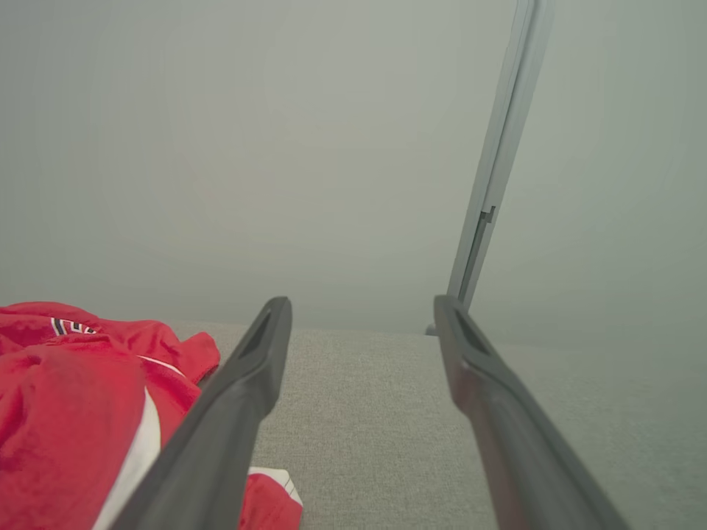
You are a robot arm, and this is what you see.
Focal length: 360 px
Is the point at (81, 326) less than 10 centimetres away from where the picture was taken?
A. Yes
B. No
B.
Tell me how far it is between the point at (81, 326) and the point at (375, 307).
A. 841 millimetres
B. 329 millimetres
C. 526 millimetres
C.
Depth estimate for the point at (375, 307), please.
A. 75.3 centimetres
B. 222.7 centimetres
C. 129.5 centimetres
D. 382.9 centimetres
A.
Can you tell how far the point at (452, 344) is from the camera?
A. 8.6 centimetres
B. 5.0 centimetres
A.
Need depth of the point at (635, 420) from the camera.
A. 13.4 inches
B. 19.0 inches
A.
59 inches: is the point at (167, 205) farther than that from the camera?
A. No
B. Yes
A.
